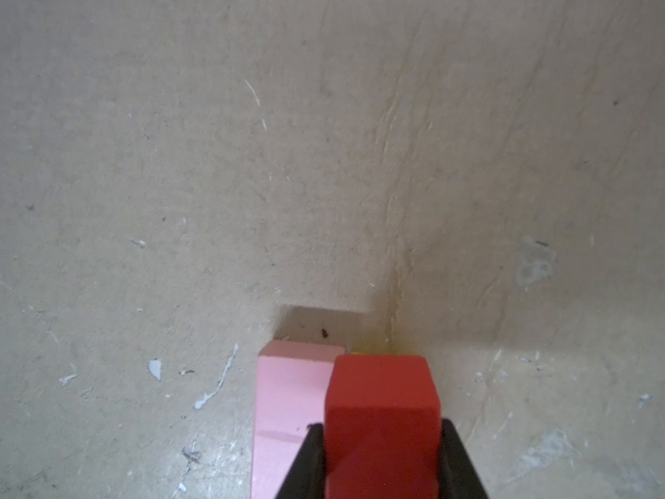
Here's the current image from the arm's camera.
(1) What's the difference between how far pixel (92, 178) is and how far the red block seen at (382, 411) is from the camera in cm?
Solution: Something like 5.9 cm.
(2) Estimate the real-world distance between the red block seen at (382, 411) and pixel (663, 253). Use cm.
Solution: That's roughly 11.9 cm.
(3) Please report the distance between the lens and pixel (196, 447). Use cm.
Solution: Somewhere near 13.8 cm.
